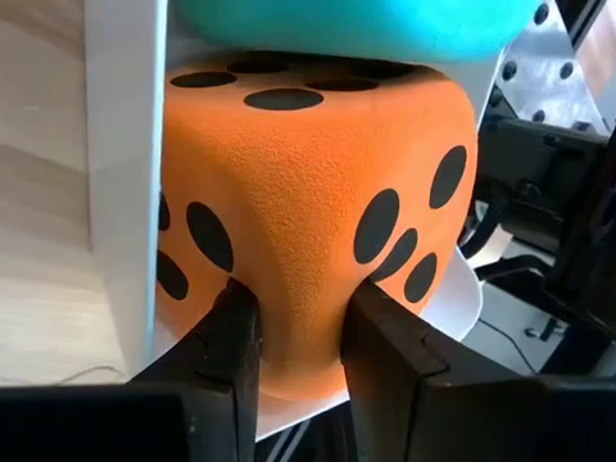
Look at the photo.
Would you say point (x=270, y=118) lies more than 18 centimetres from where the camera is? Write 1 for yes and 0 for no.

0

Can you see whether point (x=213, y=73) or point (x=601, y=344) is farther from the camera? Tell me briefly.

The more distant is point (x=601, y=344).

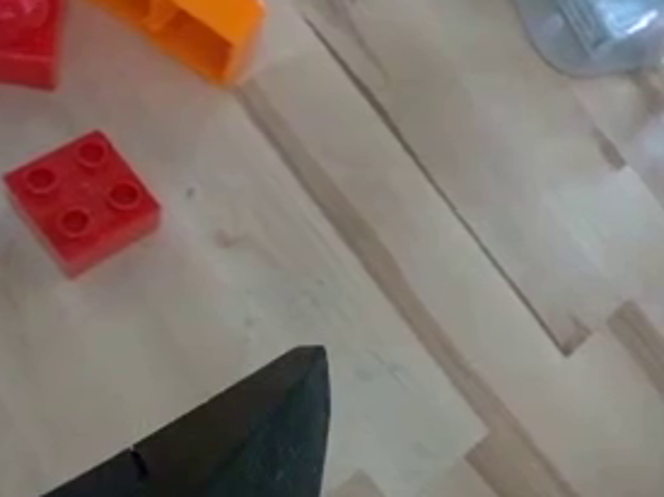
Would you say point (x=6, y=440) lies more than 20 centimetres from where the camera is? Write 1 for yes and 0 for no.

1

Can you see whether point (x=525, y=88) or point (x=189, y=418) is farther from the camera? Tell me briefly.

The more distant is point (x=525, y=88).

